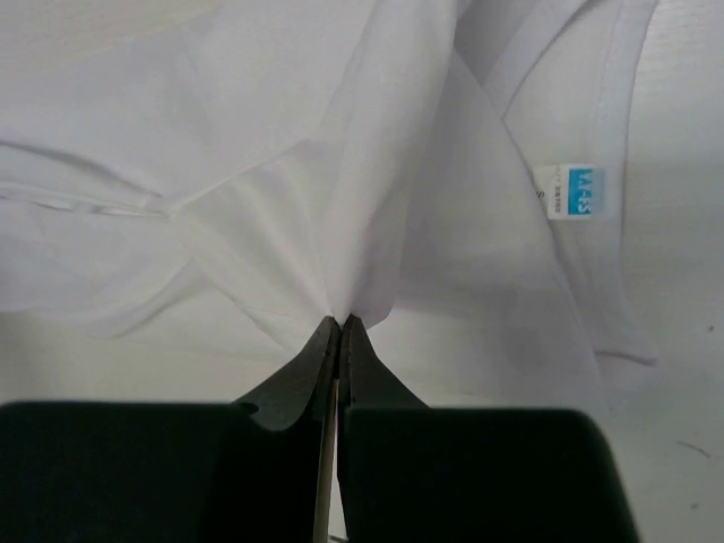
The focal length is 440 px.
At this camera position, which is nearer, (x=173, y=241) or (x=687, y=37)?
(x=687, y=37)

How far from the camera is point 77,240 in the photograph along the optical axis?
356 mm

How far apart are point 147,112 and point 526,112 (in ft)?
0.756

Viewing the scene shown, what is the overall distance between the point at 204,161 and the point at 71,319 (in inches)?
9.18

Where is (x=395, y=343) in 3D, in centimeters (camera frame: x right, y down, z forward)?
(2.0, 4.0, 27.0)

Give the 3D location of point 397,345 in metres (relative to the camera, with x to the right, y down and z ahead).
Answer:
(0.022, 0.041, 0.271)

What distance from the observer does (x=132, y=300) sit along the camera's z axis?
1.166ft

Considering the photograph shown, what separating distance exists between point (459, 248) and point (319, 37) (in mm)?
130

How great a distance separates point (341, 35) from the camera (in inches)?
8.66

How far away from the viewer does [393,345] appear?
272 mm

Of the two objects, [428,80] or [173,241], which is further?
[173,241]

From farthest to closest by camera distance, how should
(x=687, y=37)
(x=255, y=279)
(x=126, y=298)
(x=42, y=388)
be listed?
(x=42, y=388) → (x=126, y=298) → (x=255, y=279) → (x=687, y=37)

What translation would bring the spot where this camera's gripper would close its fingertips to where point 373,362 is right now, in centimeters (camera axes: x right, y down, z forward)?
(0.9, 0.3, -4.7)

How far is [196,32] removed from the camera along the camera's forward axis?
25.0 centimetres

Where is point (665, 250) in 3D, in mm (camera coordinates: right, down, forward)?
(136, -12, 196)

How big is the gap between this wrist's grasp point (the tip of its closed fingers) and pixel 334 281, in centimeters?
2.2

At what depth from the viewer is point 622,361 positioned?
221 millimetres

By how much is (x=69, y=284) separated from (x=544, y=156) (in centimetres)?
38.9

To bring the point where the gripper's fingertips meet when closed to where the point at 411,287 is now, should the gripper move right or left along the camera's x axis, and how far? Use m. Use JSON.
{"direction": "right", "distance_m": 0.034}

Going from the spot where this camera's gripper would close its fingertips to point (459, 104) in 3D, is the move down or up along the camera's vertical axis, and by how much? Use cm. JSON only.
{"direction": "up", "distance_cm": 9.9}

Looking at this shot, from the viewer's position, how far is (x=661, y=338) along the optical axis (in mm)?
210

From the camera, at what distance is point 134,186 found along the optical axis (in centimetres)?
31.0

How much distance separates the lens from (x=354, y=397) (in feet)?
0.266

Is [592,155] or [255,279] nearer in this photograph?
[592,155]

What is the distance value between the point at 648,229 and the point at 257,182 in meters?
0.208

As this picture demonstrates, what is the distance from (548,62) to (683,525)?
0.250 meters

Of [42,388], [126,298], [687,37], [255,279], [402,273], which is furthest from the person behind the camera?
[42,388]
